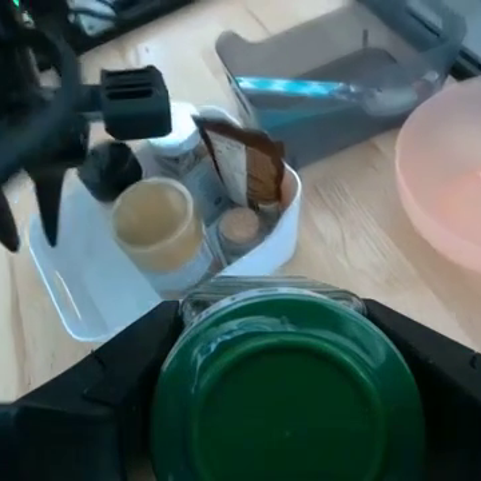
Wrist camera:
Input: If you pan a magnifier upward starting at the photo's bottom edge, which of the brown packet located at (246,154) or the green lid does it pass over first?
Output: the green lid
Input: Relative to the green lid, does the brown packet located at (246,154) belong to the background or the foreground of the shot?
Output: the background
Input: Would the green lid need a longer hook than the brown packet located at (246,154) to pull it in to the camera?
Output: no
